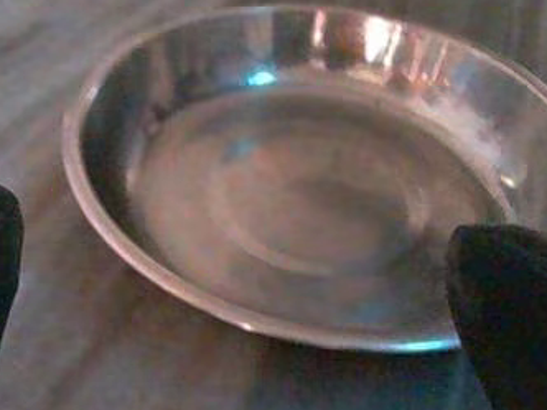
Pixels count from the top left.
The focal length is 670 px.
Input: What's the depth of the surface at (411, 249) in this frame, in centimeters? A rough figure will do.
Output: 21 cm
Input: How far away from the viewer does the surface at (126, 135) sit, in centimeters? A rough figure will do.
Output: 23 cm
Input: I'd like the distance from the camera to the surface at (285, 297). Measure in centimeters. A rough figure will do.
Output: 19 cm
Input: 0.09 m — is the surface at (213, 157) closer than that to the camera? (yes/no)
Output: no
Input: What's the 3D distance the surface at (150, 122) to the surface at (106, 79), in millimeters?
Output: 23 mm
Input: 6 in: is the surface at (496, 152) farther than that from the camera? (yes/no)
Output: yes
